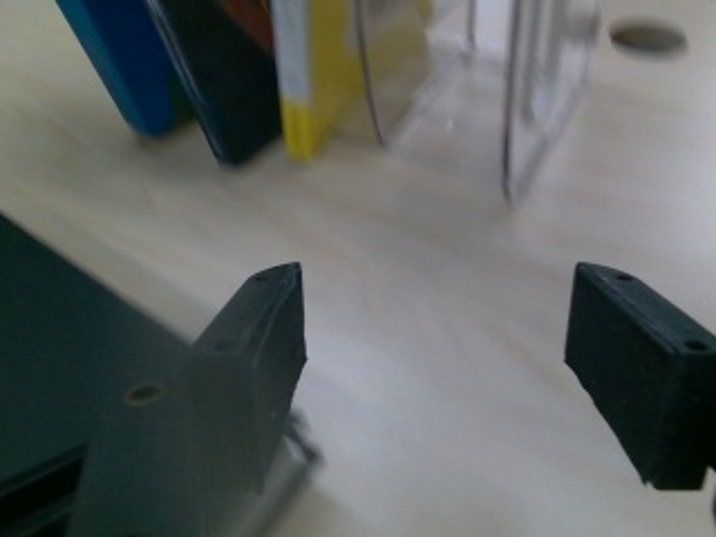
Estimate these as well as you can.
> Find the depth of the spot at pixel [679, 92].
I'd say 0.271 meters.
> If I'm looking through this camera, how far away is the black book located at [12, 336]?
0.173 meters.
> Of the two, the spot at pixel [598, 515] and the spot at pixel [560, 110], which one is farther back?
Farther: the spot at pixel [560, 110]
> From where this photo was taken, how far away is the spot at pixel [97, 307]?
Around 0.177 meters.
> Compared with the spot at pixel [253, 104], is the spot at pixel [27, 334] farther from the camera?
no
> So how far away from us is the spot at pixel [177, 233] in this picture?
0.248 meters from the camera.
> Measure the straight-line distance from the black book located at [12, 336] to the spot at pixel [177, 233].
Best guess: 0.089 meters.
